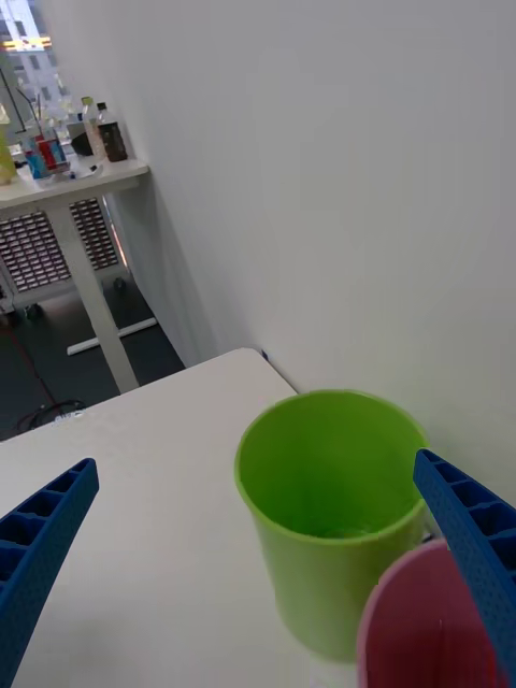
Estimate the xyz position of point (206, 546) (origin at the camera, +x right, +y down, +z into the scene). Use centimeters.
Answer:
(-6.0, 25.7, 54.3)

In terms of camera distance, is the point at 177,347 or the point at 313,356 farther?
the point at 177,347

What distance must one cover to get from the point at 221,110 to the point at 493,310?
55.2 cm

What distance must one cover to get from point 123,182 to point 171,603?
122.0cm

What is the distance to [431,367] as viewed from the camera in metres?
0.43

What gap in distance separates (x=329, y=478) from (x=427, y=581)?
0.621 ft

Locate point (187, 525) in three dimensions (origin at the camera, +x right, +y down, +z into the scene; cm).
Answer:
(-9.0, 24.2, 57.3)

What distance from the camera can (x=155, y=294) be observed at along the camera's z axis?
2382mm

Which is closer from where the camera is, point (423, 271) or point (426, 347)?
point (423, 271)

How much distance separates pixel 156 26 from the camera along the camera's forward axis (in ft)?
2.70

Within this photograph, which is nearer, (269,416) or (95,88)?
(269,416)

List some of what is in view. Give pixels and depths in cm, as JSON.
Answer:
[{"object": "green bin", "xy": [328, 484], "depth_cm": 47.3}, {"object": "trash", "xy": [344, 527], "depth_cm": 50.7}]

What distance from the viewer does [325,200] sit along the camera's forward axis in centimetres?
49.9

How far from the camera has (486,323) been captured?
0.35 metres

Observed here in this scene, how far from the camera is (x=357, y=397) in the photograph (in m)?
0.41

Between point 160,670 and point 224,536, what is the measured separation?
158 mm

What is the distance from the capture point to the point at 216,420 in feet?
2.43

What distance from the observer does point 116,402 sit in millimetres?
827
